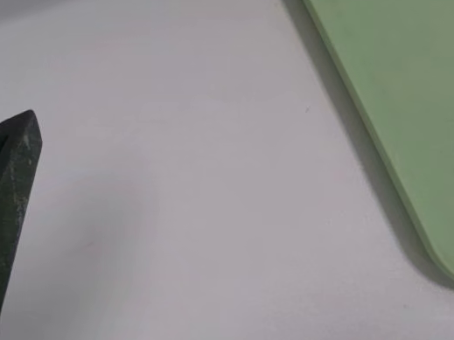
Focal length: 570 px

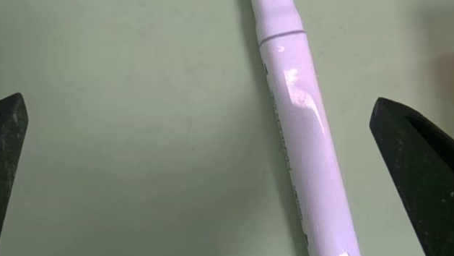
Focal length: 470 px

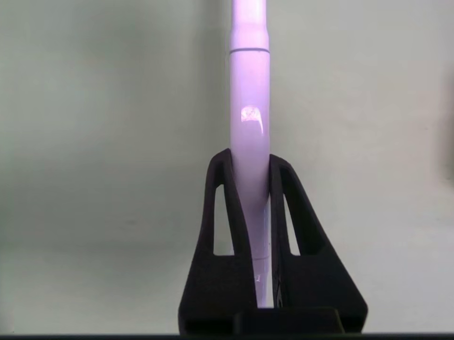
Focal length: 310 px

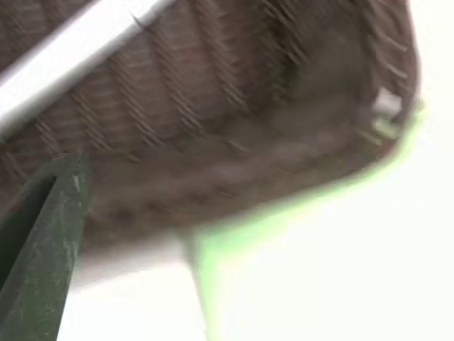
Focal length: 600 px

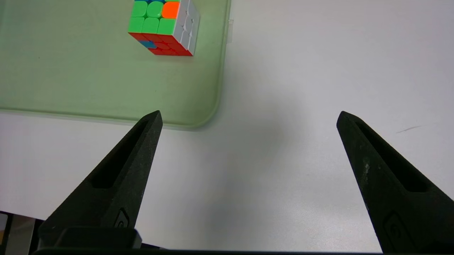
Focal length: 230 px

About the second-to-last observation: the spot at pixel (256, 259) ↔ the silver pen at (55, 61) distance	5.1 inches.
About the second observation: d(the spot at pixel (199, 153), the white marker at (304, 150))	1.5 inches.
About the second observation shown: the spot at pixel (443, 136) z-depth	4.3 inches.
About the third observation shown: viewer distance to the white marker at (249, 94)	5.3 inches.
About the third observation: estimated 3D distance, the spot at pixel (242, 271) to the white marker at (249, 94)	3.1 inches.
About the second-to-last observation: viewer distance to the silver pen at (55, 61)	11.1 inches.
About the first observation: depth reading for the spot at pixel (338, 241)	10.8 inches.
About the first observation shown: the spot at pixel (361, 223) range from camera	10.9 inches.
